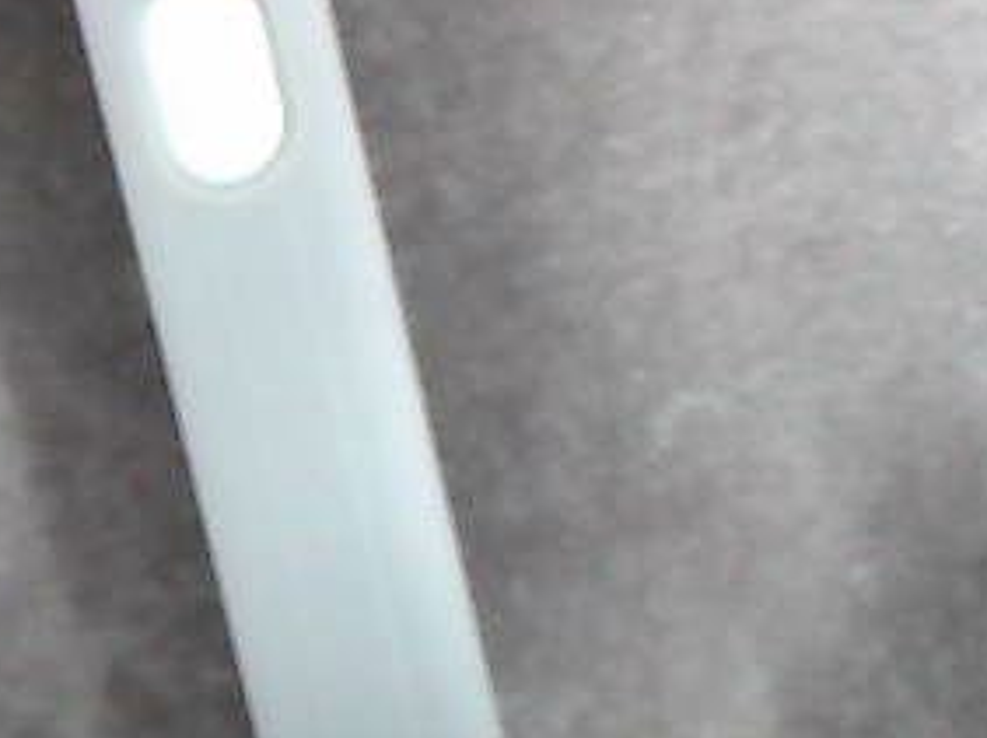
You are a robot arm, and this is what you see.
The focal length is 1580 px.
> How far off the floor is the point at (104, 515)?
Its height is 0.0 centimeters.
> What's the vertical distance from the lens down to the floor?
The camera is at 14.1 centimeters.
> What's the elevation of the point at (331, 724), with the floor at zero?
Its height is 1.6 centimeters.
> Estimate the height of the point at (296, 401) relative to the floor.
Its height is 1.7 centimeters.
